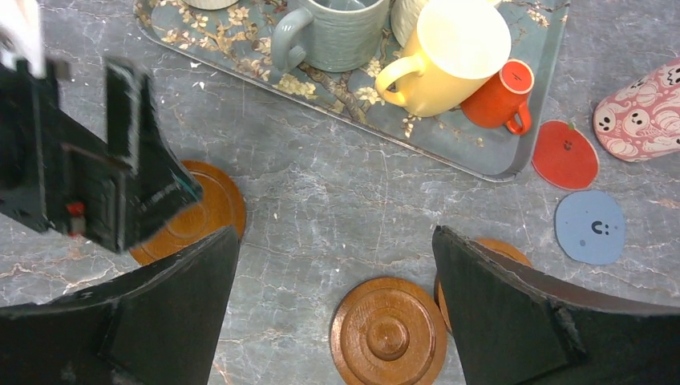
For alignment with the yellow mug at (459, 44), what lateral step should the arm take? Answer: Right by 100 millimeters
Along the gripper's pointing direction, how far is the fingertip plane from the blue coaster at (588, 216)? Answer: 139 millimeters
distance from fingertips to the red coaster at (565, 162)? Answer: 359 millimeters
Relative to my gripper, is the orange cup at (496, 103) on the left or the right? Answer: Right
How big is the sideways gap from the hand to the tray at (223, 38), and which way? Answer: Left by 123 millimeters
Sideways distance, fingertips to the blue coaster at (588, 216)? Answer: Right by 278 millimeters
